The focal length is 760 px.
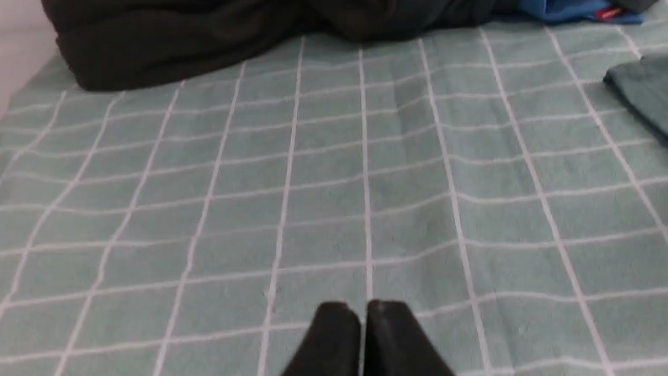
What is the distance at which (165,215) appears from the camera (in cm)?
44.3

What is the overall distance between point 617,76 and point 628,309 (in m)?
0.204

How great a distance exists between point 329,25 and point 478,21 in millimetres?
122

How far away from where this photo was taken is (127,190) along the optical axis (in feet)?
1.552

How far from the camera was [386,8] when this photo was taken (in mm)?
565

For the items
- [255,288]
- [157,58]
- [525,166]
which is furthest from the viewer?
[157,58]

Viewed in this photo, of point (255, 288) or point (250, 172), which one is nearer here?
point (255, 288)

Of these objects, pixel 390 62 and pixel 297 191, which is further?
pixel 390 62

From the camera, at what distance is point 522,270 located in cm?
35.2

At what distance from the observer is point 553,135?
446mm

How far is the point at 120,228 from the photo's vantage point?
0.438m

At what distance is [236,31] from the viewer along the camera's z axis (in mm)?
591

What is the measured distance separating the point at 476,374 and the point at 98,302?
19.3 cm

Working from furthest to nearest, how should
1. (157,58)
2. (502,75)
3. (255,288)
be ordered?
(157,58)
(502,75)
(255,288)

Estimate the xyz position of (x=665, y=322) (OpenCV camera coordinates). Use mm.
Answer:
(136, 55, 313)

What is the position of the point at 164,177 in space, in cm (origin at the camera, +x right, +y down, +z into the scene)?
(-10.7, -0.7, 48.0)

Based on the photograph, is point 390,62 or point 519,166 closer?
point 519,166

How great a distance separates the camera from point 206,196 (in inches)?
17.82

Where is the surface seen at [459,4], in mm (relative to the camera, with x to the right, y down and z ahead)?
(97, -141, 578)

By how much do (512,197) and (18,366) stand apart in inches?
10.07

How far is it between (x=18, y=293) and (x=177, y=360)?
114 mm

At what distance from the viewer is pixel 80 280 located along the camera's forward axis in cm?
40.2

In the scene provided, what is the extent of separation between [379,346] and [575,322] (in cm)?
24.3
